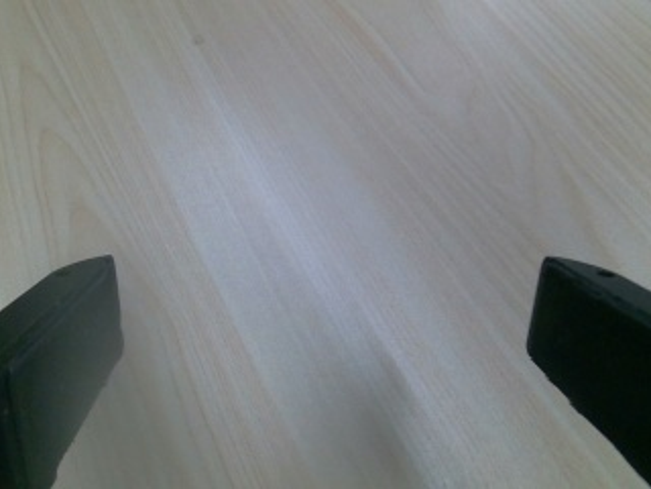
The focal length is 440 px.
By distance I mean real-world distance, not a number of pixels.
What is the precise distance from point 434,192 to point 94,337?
14.4cm

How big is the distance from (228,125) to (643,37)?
0.682 feet

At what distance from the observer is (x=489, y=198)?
7.42 inches

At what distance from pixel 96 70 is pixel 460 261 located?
182 mm

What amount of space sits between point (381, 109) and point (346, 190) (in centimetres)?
4.5

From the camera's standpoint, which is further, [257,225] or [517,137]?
[517,137]

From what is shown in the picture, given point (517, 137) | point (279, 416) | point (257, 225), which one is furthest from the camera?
point (517, 137)

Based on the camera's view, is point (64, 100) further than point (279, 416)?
Yes

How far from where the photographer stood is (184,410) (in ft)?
0.478

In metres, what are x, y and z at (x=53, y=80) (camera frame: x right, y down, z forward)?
(-0.125, -0.075, 0.191)

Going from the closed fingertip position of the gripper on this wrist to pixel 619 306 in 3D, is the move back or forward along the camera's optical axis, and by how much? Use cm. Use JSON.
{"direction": "back", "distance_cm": 3.2}

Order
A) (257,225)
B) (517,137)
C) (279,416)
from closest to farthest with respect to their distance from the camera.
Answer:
(279,416) < (257,225) < (517,137)

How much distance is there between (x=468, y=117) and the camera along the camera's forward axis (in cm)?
20.4

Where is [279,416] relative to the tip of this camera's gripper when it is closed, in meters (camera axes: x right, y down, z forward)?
(-0.014, 0.052, 0.036)

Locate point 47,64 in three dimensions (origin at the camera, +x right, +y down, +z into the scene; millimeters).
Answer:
(-130, -84, 194)

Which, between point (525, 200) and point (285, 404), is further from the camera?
point (525, 200)

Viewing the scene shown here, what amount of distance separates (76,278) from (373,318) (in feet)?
0.357

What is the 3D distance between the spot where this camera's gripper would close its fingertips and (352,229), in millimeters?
67

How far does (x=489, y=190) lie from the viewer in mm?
190

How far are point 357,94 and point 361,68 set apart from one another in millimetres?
16

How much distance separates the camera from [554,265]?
9.4 cm

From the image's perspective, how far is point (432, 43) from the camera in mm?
218

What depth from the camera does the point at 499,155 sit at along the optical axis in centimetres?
19.7

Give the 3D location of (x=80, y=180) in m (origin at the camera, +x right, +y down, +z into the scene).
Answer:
(-0.101, -0.027, 0.174)

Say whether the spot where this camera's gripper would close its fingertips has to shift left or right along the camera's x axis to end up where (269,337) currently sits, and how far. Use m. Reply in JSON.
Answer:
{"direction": "left", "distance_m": 0.018}

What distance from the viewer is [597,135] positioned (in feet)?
0.675

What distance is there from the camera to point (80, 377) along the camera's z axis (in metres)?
0.074
